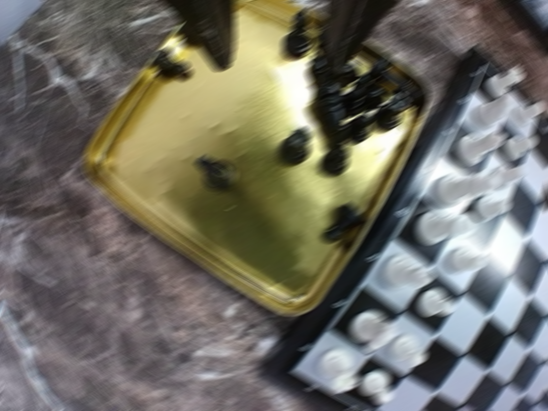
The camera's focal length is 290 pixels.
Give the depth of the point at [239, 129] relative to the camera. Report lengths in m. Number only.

0.177

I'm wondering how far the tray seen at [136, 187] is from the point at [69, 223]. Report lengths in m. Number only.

0.063

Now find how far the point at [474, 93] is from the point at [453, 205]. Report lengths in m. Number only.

0.088

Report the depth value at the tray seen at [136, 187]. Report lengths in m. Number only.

0.172

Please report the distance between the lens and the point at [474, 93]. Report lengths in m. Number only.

0.169

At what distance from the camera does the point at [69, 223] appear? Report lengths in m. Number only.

0.171

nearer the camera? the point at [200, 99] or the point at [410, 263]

point at [410, 263]

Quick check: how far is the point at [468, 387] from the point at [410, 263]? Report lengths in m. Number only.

0.116

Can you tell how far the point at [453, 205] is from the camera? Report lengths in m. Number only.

0.155

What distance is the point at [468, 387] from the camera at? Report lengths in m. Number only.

0.150

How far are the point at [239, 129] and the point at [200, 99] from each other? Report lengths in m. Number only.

0.034

